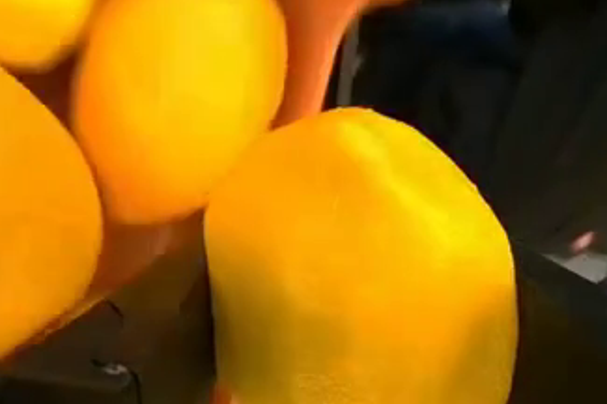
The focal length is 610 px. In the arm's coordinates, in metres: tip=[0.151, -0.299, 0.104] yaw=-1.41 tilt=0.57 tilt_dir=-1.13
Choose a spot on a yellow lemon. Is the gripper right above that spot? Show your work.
Yellow lemon: at (363, 296)
Going straight down, the gripper lands at: (197, 186)
Error right in the image ≈ -0.013 m (measured parallel to the ground, though from here the point appears right of the landing spot)
Error up in the image ≈ 0.005 m (measured parallel to the ground, though from here the point appears below the landing spot)
Image right, in the arm's axes = (cos(yaw), sin(yaw)) = (cos(-1.41), sin(-1.41)) = (0.160, -0.987)
Image up, in the arm's axes = (-sin(yaw), cos(yaw)) = (0.987, 0.160)
Move = error right × image right + error up × image up = -0.013 × (0.160, -0.987) + 0.005 × (0.987, 0.160) = (0.003, 0.014) m
Target = tip + move = (0.151, -0.299) + (0.003, 0.014) = (0.154, -0.285) m
Distance to move = √(0.003² + 0.014²) = 0.014 m
Lined up (within 0.02 m)? 0.014 < 0.02, so yes
